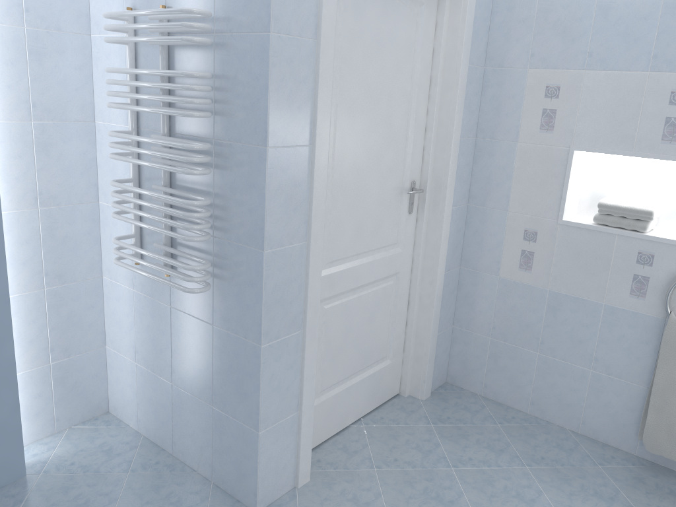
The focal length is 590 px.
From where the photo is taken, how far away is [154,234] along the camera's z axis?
2264 mm

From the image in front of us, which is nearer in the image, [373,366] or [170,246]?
[170,246]

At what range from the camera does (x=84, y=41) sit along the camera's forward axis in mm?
2291

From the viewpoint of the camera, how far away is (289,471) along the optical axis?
7.42 ft

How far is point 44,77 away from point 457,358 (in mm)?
2351

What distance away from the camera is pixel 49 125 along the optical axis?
2.26 meters

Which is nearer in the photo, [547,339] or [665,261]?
[665,261]

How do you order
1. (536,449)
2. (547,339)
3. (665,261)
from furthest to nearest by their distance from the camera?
(547,339) → (536,449) → (665,261)

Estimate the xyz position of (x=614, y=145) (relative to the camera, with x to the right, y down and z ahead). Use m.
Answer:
(1.18, -0.46, 2.50)

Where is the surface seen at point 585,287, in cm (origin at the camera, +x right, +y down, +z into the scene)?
(114, 16, 268)

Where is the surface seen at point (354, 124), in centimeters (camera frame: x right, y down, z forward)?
(6, -51, 230)

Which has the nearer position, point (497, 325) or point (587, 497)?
point (587, 497)

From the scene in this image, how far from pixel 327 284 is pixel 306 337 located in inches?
12.2

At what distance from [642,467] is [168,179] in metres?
2.35

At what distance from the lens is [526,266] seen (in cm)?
284

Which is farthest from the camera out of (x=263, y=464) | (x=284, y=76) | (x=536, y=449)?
(x=536, y=449)

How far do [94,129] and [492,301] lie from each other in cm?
203

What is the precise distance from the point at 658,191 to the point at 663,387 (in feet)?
2.79

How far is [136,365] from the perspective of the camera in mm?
2522

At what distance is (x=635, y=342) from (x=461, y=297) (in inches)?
33.5

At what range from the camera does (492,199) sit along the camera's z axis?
2.89 metres

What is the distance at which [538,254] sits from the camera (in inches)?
110

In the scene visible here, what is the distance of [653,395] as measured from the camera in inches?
98.5
